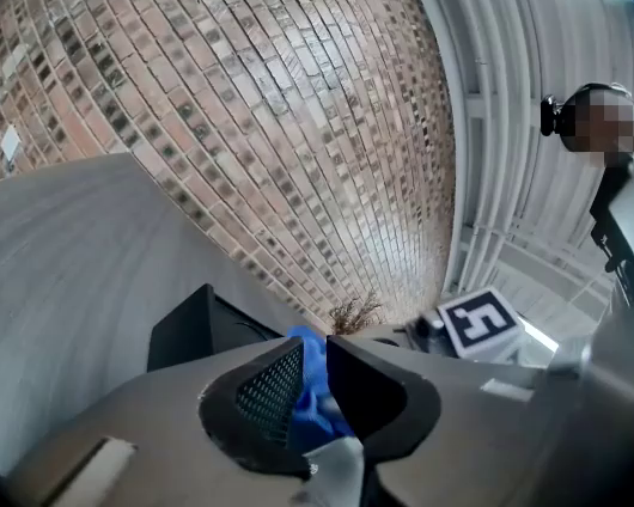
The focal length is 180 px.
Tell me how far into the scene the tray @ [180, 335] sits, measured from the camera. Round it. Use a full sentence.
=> From where the picture was taken, the tray @ [180, 335] is about 11 cm away.
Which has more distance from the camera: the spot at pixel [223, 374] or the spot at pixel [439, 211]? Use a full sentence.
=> Measured from the camera, the farther of the spot at pixel [439, 211] and the spot at pixel [223, 374] is the spot at pixel [439, 211].
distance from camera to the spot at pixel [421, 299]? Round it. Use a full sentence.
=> Measured from the camera, the spot at pixel [421, 299] is 213 cm away.
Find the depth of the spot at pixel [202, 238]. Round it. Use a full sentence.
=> Seen from the camera, the spot at pixel [202, 238] lies at a depth of 41 cm.
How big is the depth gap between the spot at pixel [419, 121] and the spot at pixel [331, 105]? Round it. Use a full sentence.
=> Along the optical axis, the spot at pixel [419, 121] is offset behind the spot at pixel [331, 105] by 24 cm.
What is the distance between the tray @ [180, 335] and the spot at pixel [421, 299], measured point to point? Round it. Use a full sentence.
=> A straight line from the tray @ [180, 335] to the spot at pixel [421, 299] would be 255 cm long.
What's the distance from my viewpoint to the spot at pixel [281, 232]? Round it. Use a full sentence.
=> The distance from the camera to the spot at pixel [281, 232] is 71 cm.
